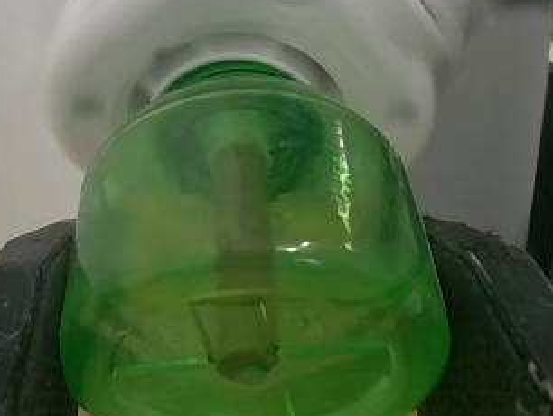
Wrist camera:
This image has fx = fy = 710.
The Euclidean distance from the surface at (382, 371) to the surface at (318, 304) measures 12mm.
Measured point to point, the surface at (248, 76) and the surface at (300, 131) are 11mm apart.
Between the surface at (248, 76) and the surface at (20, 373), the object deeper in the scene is the surface at (248, 76).
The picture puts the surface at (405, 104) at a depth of 105mm.
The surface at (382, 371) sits 76mm from the camera.
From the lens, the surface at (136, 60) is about 96mm away.
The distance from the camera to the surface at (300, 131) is 79mm.
